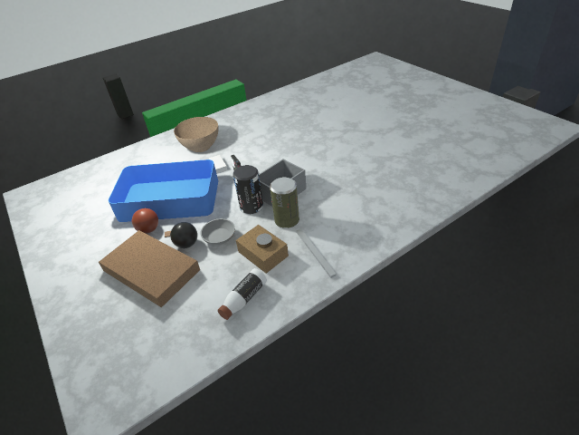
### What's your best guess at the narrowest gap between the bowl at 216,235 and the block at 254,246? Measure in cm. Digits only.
3.2

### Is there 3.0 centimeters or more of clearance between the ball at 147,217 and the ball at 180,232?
yes

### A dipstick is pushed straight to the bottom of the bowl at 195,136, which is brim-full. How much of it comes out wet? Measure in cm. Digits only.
6.8

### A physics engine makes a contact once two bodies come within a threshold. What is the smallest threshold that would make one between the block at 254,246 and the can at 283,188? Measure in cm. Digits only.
5.3

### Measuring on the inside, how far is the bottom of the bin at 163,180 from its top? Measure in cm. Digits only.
6.7

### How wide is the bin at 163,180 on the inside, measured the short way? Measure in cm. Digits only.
17.1

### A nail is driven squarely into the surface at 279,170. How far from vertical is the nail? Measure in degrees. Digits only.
90

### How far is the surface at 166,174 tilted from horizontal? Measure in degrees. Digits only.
90

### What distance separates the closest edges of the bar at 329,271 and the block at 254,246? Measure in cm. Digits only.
5.3

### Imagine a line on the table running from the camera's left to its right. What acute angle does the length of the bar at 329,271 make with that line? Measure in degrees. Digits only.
64

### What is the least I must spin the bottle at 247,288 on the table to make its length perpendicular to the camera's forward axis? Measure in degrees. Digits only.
54

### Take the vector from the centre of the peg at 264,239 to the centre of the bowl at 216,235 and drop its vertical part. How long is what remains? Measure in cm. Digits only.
14.3

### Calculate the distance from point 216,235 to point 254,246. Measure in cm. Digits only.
14.2

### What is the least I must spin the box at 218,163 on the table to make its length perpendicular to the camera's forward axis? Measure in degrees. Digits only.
66

